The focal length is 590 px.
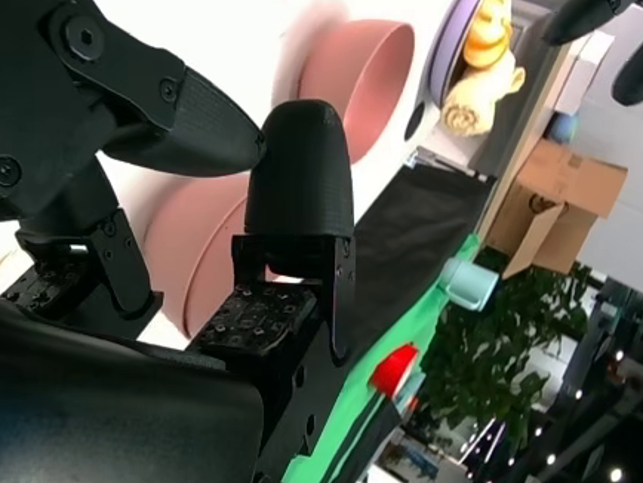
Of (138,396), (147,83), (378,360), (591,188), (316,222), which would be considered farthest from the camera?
(591,188)

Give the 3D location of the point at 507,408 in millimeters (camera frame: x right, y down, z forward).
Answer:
(1220, 1101, 3922)

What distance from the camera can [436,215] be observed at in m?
1.094

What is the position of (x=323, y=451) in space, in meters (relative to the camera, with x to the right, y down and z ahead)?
(0.003, 0.346, 0.959)

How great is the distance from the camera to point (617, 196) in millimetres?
1996

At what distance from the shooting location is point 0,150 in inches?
2.73

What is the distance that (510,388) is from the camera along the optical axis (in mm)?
3928

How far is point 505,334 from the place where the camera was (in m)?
3.962

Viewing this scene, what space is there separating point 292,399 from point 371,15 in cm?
49.1

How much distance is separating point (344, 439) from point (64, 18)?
1022mm

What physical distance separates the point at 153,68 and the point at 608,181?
7.043 feet

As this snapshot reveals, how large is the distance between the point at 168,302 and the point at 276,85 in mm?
187

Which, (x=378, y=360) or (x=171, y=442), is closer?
(x=171, y=442)

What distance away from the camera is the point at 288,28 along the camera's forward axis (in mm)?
425

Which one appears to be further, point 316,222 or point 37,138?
point 316,222

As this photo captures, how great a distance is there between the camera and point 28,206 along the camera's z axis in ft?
0.243

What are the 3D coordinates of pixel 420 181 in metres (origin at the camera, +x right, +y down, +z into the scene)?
(0.180, -0.111, 1.103)

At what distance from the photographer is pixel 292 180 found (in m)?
0.134

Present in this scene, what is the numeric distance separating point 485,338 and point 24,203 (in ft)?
13.334

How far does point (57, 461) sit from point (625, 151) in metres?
2.225

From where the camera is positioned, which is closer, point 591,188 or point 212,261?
point 212,261

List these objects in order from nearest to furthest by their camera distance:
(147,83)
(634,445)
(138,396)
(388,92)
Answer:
1. (138,396)
2. (147,83)
3. (388,92)
4. (634,445)

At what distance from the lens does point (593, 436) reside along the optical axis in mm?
5413
